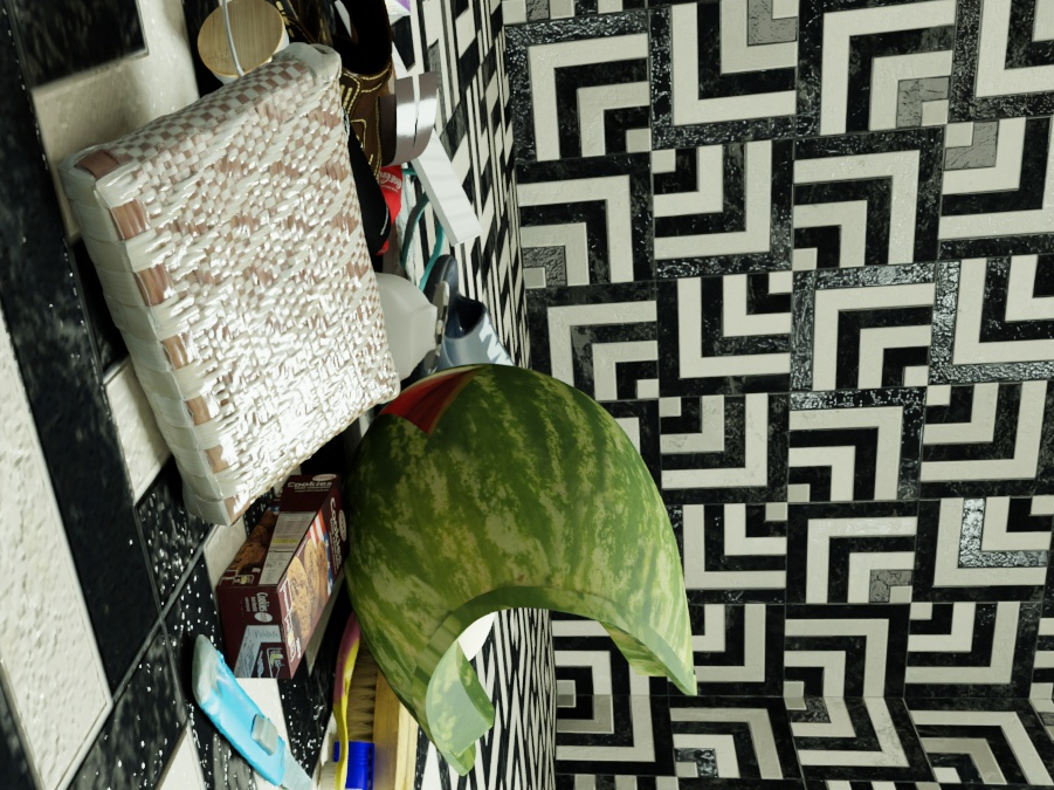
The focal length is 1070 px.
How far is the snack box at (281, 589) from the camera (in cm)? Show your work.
Endpoints: (323, 473), (239, 678)
True span: about 12.2 cm
Span in the image = sqrt((323 - 239)^2 + (678 - 473)^2) = 222 px
Depth = focal length * true span / span in the image = 1070 * 12.2 / 222 = 58.8 cm
